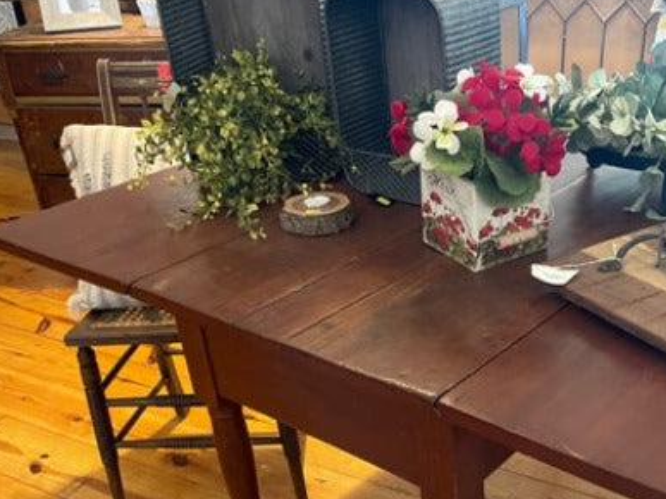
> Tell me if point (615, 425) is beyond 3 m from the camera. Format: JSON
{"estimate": false}
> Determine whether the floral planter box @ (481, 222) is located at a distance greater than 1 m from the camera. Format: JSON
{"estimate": true}
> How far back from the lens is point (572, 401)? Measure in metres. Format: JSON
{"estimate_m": 1.39}
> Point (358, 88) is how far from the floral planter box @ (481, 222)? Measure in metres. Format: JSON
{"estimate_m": 0.35}
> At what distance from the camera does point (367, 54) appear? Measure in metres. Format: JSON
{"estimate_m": 1.81}
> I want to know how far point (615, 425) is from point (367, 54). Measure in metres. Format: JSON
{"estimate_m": 0.73}
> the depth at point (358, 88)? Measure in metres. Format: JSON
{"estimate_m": 1.83}
